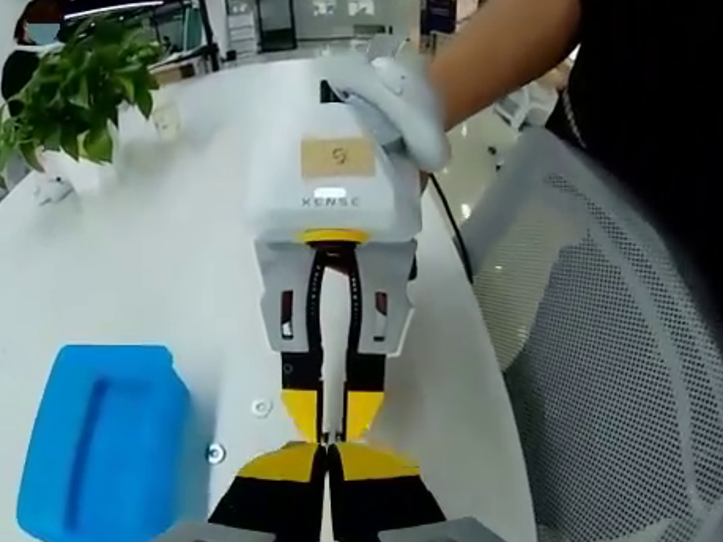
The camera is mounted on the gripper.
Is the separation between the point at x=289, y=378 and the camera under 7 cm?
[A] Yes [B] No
B
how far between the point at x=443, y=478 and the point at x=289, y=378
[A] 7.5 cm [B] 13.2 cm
B
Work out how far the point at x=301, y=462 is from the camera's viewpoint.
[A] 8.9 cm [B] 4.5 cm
A
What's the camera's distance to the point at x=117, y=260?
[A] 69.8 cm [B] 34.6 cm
B
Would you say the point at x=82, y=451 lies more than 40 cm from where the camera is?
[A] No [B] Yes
A
